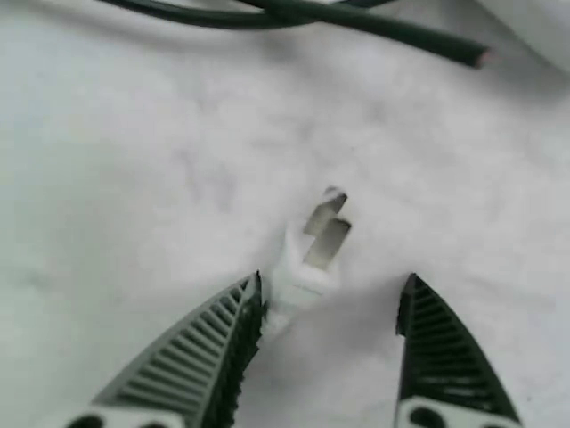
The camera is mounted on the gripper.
Operator: How far away from the viewer does the loose two-prong plug at [301, 279] sit? A rough figure will do. Use a full sentence.
Robot: The z-distance from the camera to the loose two-prong plug at [301, 279] is 13 cm.
Operator: I want to know how far the surface at [76, 85] is from the camera. A rough figure will do. Use a full sentence.
Robot: The z-distance from the camera to the surface at [76, 85] is 12 cm.
Operator: Is it more than 20 cm from the camera to the surface at [139, 71]? Write 1 for yes and 0 for no.
Robot: 0
Operator: distance from camera to the surface at [136, 292]? A rough figure will do. Use a full sentence.
Robot: In this image, the depth of the surface at [136, 292] is roughly 15 cm.
Operator: What's the depth to the surface at [547, 136]? A rough figure will do. Use a full sentence.
Robot: The distance between the camera and the surface at [547, 136] comes out to 11 cm.
